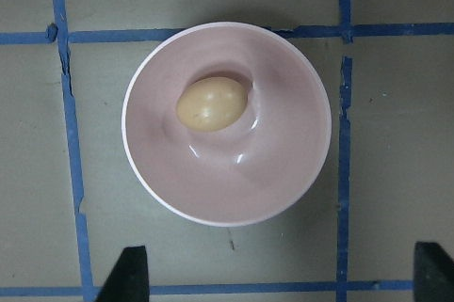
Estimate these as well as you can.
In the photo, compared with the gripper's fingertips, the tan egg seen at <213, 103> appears higher.
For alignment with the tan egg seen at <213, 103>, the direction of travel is left.
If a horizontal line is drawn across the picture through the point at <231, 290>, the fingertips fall above it.
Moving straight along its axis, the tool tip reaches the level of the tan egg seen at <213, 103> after 7 in.
